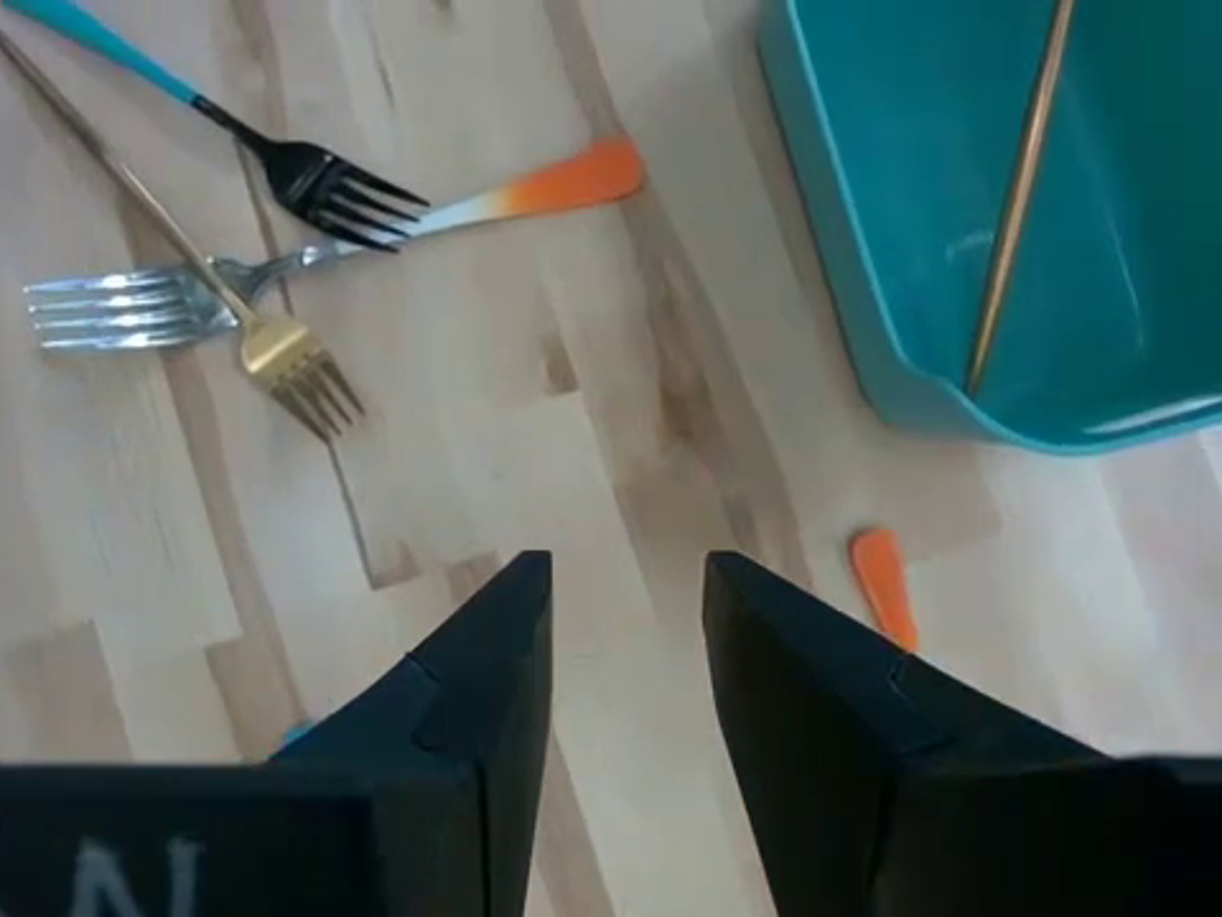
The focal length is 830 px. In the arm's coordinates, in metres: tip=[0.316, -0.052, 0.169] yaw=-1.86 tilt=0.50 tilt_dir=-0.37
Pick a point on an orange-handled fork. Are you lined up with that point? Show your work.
Orange-handled fork: pixel (449, 217)
Where the gripper would land: (577, 576)
Error right in the image ≈ -0.045 m
Error up in the image ≈ 0.123 m
Image right, in the arm's axes = (cos(yaw), sin(yaw)) = (cos(-1.86), sin(-1.86)) = (-0.285, -0.958)
Image up, in the arm's axes = (-sin(yaw), cos(yaw)) = (0.958, -0.285)
Move = error right × image right + error up × image up = -0.045 × (-0.285, -0.958) + 0.123 × (0.958, -0.285) = (0.131, 0.008) m
Target = tip + move = (0.316, -0.052) + (0.131, 0.008) = (0.447, -0.044) m
Distance to move = √(0.131² + 0.008²) = 0.131 m
Lined up (within 0.02 m)? 0.131 ≥ 0.02, so no
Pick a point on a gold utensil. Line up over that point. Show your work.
Gold utensil: pixel (1024, 189)
Where the gripper would land: (577, 576)
Error right in the image ≈ 0.149 m
Error up in the image ≈ 0.129 m
Image right, in the arm's axes = (cos(yaw), sin(yaw)) = (cos(-1.86), sin(-1.86)) = (-0.285, -0.958)
Image up, in the arm's axes = (-sin(yaw), cos(yaw)) = (0.958, -0.285)
Move = error right × image right + error up × image up = 0.149 × (-0.285, -0.958) + 0.129 × (0.958, -0.285) = (0.081, -0.180) m
Target = tip + move = (0.316, -0.052) + (0.081, -0.180) = (0.397, -0.232) m
Distance to move = √(0.081² + (-0.180)²) = 0.197 m
Lined up before the move (within 0.02 m)? 0.197 ≥ 0.02, so no
